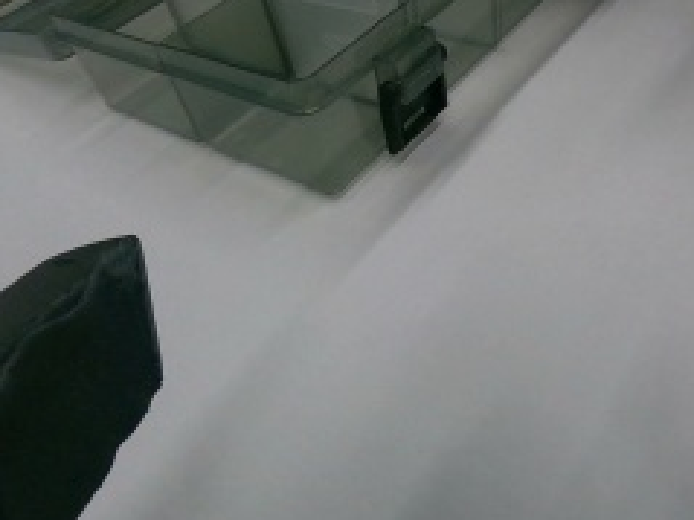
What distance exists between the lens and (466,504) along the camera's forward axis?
0.407ft

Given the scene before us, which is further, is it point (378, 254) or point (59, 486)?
point (378, 254)

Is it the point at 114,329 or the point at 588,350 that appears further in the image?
the point at 588,350

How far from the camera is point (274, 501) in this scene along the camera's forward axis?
5.29 inches

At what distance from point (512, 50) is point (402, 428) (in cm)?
15.9

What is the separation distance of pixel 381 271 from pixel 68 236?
0.110 metres

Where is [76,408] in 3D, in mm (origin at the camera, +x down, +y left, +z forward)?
(18, 32, 77)

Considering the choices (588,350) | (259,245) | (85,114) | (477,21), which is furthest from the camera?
(85,114)

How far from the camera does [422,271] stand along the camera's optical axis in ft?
0.557

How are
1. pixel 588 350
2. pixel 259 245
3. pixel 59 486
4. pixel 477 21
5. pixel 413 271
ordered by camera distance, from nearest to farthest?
pixel 59 486, pixel 588 350, pixel 413 271, pixel 259 245, pixel 477 21

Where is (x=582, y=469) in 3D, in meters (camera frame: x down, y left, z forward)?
(0.043, -0.048, 0.123)

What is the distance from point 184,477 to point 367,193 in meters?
0.098

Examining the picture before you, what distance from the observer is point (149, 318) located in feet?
0.303

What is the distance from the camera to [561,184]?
18.1cm

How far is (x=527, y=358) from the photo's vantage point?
144 mm

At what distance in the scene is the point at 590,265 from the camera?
0.519 feet

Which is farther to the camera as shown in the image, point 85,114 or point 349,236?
point 85,114

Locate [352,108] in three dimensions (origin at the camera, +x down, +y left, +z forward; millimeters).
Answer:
(-44, -2, 186)

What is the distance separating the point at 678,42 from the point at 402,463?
0.598 feet

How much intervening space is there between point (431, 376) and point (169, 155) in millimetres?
138

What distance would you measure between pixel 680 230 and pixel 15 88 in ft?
0.928

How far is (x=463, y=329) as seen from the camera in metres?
0.154

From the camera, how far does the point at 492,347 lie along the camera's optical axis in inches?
5.83
